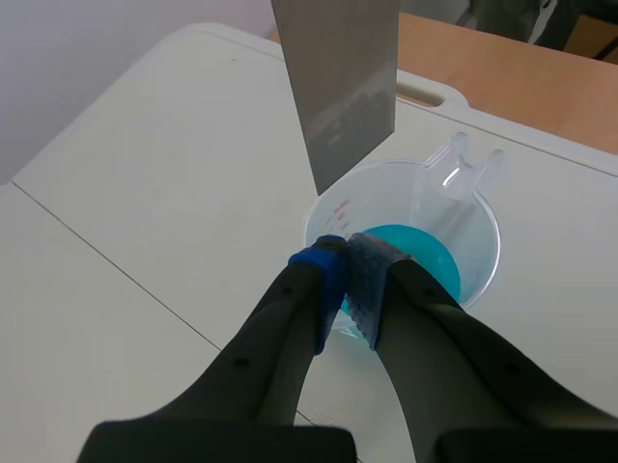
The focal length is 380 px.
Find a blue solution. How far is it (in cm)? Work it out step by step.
Location: (415, 241)
Edge pixels: (385, 224), (460, 279)
Size in pixels = sqrt((460 - 385)^2 + (279 - 224)^2) = 93 px
True size ≈ 5.8 cm
Depth = focal length * true size / size in pixels = 380 * 5.8 / 93 = 23.7 cm
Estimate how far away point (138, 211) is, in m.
0.33
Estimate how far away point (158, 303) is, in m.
0.29
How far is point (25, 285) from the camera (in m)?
0.32
